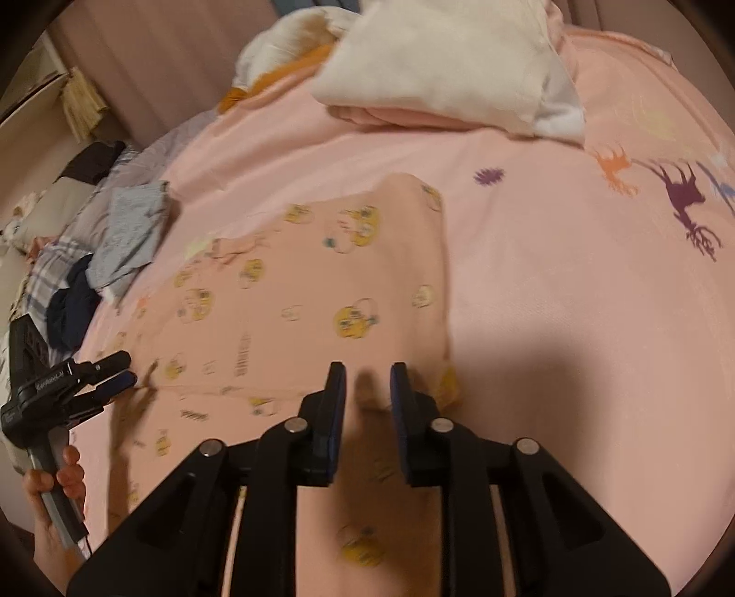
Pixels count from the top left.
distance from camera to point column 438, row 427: 7.8cm.
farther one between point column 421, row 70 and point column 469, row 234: Point column 421, row 70.
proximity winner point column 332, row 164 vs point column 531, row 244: Point column 531, row 244.
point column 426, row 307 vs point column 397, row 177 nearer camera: Point column 426, row 307.
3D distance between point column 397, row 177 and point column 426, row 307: 9.4cm.
